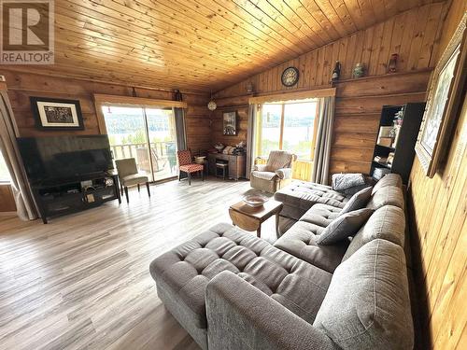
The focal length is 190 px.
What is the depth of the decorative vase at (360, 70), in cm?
310.0
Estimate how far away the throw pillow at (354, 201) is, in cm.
174.8
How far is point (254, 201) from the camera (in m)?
2.309
